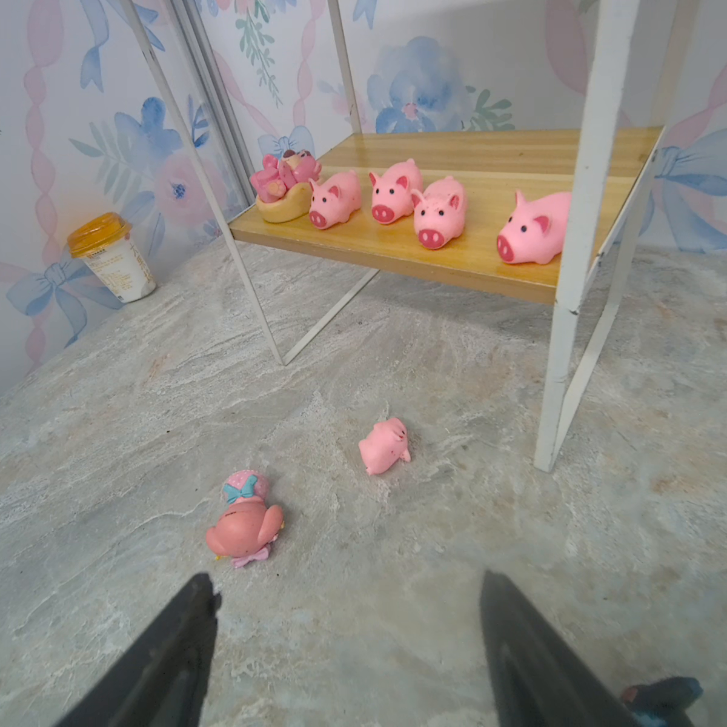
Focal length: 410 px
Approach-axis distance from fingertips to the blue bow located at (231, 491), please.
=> 0.187 m
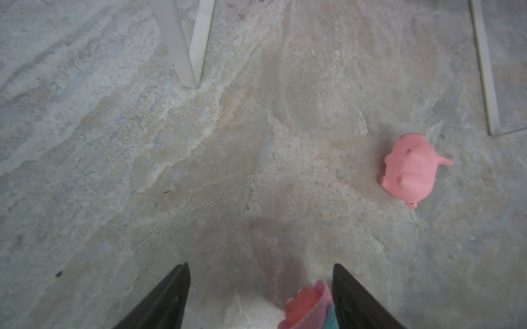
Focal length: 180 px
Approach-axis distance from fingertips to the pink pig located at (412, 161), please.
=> 0.053 m
